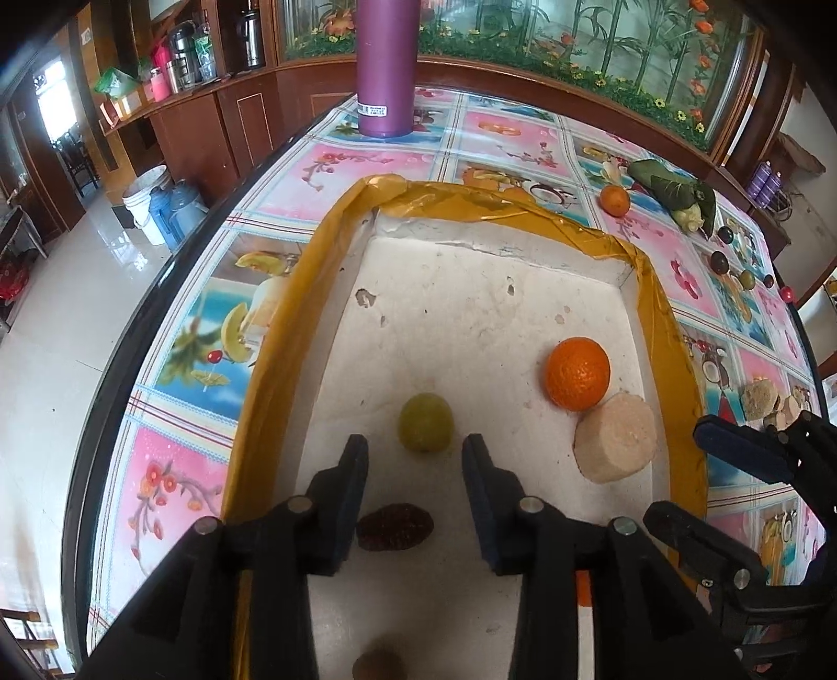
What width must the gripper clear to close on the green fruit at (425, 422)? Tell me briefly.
2.4 cm, roughly.
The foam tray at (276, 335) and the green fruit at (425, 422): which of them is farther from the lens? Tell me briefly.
The green fruit sits farther back.
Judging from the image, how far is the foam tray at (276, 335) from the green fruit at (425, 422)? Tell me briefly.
The distance is about 6.9 cm.
